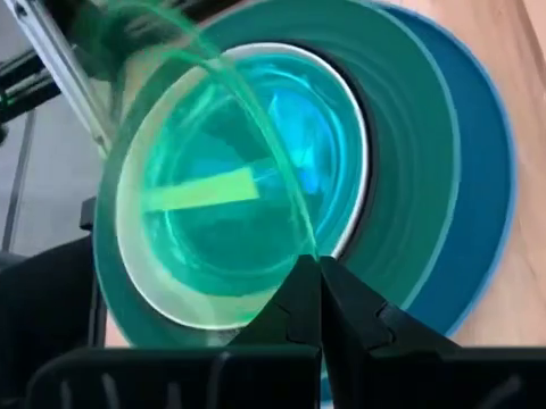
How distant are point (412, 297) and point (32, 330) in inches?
28.22

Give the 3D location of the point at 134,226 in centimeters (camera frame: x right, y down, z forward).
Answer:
(-9.7, 1.6, 26.3)

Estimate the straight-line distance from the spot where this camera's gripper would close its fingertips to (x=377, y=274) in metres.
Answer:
0.07

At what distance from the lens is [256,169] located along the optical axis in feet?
0.75

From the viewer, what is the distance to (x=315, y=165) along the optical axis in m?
0.21

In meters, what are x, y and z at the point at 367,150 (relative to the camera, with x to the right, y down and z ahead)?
(0.048, -0.027, 0.184)

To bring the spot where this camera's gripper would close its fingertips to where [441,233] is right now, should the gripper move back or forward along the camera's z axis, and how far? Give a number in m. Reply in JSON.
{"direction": "forward", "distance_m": 0.046}

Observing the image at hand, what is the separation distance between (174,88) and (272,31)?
3.29 inches

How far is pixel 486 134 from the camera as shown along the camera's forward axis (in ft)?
0.58

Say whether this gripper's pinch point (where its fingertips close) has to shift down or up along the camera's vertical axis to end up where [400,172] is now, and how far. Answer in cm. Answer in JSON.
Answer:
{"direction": "up", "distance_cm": 3.5}

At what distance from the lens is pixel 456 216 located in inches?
6.84

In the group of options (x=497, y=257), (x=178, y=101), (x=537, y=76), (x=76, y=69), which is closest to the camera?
(x=497, y=257)

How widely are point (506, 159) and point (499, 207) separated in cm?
2.4

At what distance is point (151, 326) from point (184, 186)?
9.2cm

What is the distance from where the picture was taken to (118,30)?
35.8 centimetres

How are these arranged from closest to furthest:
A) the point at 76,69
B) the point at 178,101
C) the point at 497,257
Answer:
the point at 497,257, the point at 178,101, the point at 76,69

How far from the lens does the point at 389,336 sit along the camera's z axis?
0.06 meters

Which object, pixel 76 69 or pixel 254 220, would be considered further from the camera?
pixel 76 69

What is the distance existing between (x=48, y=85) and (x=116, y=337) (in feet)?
1.07

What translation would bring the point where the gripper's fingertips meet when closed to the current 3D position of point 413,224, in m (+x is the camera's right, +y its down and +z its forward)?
(0.050, -0.010, 0.060)

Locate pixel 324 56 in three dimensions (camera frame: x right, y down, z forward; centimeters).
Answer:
(3.0, -8.5, 21.0)

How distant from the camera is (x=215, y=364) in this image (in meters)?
0.04

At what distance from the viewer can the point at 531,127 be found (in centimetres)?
18.4

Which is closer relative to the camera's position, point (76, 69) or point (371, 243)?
point (371, 243)

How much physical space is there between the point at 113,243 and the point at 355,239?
0.586 feet

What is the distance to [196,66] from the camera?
0.27m

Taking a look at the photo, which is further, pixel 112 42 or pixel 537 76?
pixel 112 42
